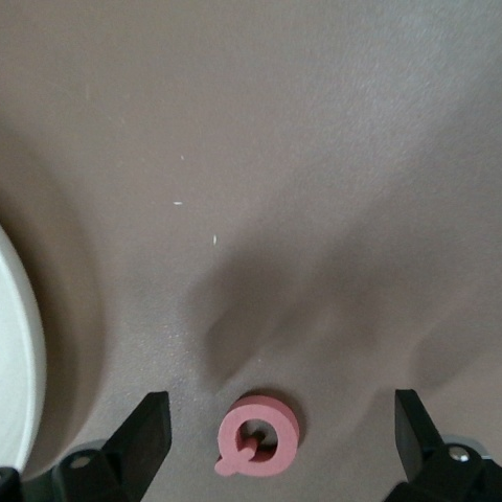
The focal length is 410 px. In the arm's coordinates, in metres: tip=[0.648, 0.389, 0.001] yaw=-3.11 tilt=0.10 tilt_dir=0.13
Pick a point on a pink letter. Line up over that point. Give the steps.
Pink letter: at (256, 433)
Going straight down, the gripper lands at: (284, 392)
Gap right in the picture: about -0.013 m
Gap up in the picture: about -0.019 m
Picture right, in the arm's axes = (cos(yaw), sin(yaw)) = (cos(-3.11), sin(-3.11)) = (-1.000, -0.032)
Picture up, in the arm's axes = (-sin(yaw), cos(yaw)) = (0.032, -1.000)
Move = gap right * picture right + gap up * picture up = -0.013 * (-1.000, -0.032) + (-0.019) * (0.032, -1.000) = (0.012, 0.019) m
Target = tip + move = (0.648, 0.389) + (0.012, 0.019) = (0.660, 0.408) m
Distance to move = sqrt(0.012^2 + 0.019^2) = 0.022 m
Lined up before the move (within 0.02 m)? 0.022 >= 0.02, so no
